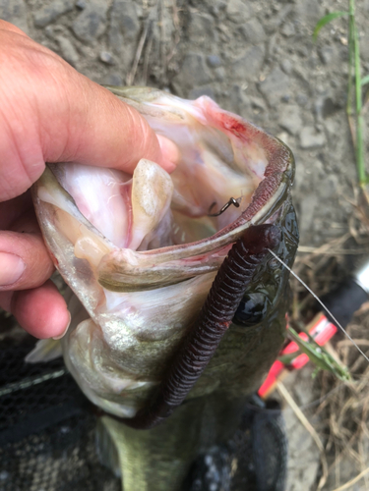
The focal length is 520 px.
Query: Width of the ribbed worm lure please. Measure in centimetres.
Result: 1.2 centimetres
